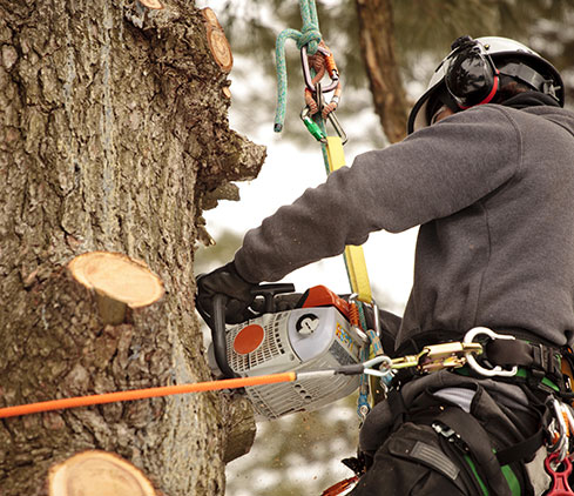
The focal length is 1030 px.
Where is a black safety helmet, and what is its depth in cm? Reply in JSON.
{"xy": [483, 76], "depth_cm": 178.4}
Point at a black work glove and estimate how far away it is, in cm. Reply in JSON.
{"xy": [228, 289], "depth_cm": 177.9}
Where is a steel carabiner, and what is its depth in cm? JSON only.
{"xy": [330, 71], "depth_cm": 203.5}
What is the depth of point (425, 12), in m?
2.856
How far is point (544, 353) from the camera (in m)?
1.590
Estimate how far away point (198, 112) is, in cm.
180.9
